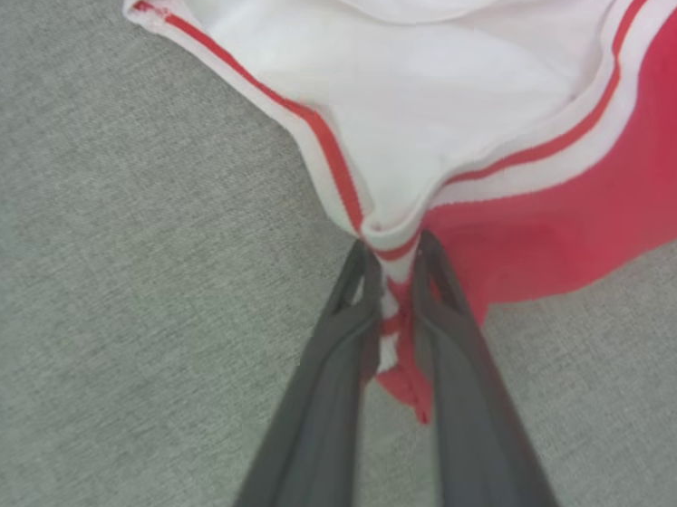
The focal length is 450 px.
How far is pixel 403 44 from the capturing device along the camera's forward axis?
0.432 ft

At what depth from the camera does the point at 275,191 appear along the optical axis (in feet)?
0.49

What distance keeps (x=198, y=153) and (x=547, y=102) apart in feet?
0.38

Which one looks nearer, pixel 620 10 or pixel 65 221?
pixel 620 10

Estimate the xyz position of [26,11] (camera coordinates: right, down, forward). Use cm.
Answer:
(-10.6, -8.3, 15.8)

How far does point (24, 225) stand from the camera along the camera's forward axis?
15.9 cm

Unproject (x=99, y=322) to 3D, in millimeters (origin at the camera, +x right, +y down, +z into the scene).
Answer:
(-75, 22, 157)

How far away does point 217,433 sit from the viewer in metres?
0.16

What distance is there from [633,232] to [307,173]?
0.368ft

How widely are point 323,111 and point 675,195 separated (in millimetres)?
122

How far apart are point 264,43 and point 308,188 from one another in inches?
1.89

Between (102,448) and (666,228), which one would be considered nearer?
(666,228)

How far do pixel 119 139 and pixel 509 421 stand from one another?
147mm

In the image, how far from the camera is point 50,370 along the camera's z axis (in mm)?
160

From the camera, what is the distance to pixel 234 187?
15.1 cm

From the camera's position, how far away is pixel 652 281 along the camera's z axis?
0.466 ft

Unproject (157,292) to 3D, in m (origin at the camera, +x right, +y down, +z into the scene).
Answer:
(-0.057, 0.012, 0.155)

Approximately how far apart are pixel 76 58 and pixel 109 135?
2.9 cm

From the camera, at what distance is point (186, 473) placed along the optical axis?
158 mm

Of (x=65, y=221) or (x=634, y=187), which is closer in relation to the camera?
(x=634, y=187)

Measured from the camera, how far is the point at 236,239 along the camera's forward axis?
0.498 ft
